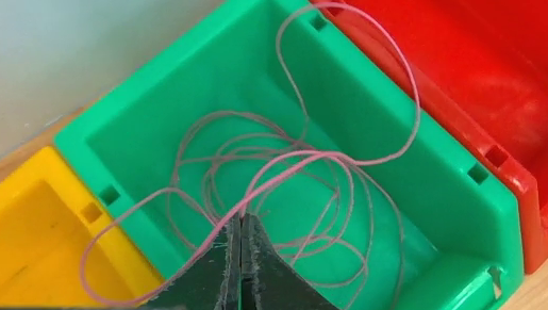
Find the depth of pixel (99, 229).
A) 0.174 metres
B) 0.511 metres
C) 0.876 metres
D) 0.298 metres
A
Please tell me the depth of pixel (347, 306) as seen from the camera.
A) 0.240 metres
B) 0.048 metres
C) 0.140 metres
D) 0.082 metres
A
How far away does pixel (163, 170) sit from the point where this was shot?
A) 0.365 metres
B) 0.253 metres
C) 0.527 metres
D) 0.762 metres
B
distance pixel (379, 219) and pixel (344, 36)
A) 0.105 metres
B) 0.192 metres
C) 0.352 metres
A
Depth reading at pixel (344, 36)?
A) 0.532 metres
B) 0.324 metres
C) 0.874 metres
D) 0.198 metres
D
